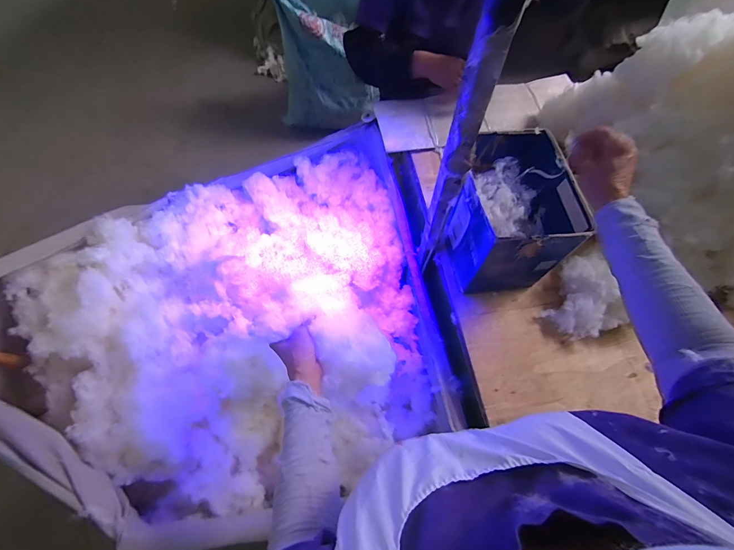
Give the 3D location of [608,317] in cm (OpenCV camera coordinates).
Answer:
(47.2, 8.3, 63.8)

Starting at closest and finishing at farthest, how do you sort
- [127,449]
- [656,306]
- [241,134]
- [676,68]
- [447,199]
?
[656,306], [447,199], [676,68], [127,449], [241,134]

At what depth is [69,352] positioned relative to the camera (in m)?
0.76

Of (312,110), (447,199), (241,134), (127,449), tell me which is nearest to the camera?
(447,199)

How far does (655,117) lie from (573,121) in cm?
25.4

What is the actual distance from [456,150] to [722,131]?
1.564 ft

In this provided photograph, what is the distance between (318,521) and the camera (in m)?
0.35

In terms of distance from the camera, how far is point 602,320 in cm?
63.4

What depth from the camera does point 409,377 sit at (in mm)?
791

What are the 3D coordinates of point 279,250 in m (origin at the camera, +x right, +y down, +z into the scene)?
(-0.231, -0.065, 0.878)

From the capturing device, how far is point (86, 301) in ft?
2.49

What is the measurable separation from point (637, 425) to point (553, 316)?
43.1cm

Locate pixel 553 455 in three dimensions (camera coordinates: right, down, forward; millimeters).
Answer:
(147, 142, 257)

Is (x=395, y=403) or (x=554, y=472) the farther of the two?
(x=395, y=403)

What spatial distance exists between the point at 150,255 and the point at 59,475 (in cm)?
49.7

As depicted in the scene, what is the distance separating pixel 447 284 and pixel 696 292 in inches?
16.09

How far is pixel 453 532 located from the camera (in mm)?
214

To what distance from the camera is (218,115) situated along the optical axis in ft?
7.25

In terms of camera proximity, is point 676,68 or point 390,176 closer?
point 676,68

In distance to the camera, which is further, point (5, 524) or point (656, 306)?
point (5, 524)

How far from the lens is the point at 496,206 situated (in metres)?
0.62

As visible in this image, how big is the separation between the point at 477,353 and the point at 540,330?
15.2 centimetres

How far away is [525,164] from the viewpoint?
0.65 metres
